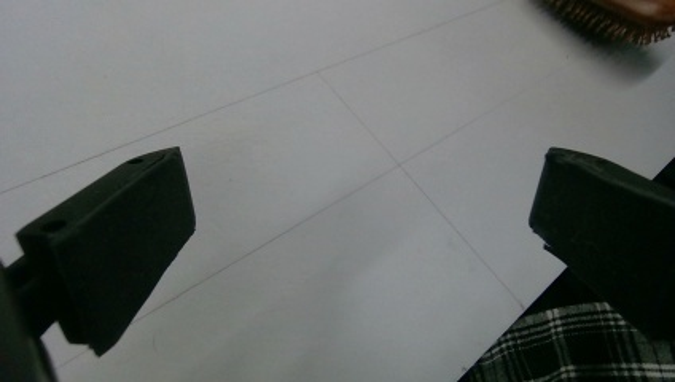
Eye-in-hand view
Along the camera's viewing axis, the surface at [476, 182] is 22.4 cm out.
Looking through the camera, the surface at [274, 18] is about 27.0 cm away.
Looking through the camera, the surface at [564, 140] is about 25.7 cm away.
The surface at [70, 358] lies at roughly 13.8 cm from the camera.
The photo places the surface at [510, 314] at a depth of 18.4 cm.
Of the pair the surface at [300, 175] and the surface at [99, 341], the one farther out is the surface at [300, 175].
